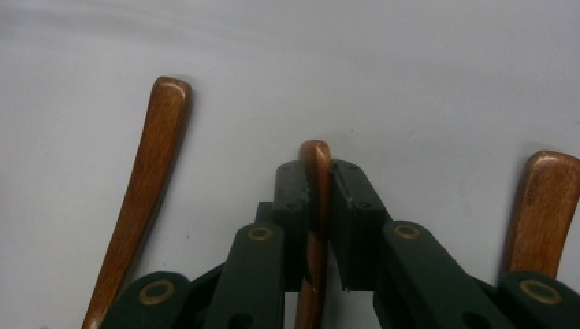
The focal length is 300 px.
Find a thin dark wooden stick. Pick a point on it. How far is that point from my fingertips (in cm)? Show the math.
Where the fingertips would meet: at (313, 182), depth: about 11.2 cm
Thin dark wooden stick: at (170, 99), depth: about 11.3 cm
Ahead = object depth - fingertip depth = 11.3 - 11.2 = 0.1 cm
Right of the fingertips: about -5.5 cm
Down from the fingertips: about -3.2 cm
Total distance = sqrt(ahead^2 + right^2 + down^2) = sqrt(0.1^2 + (-5.5)^2 + (-3.2)^2) = 6.4 cm
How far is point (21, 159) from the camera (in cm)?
12.7
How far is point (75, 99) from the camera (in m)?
0.127
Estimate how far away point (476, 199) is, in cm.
10.6
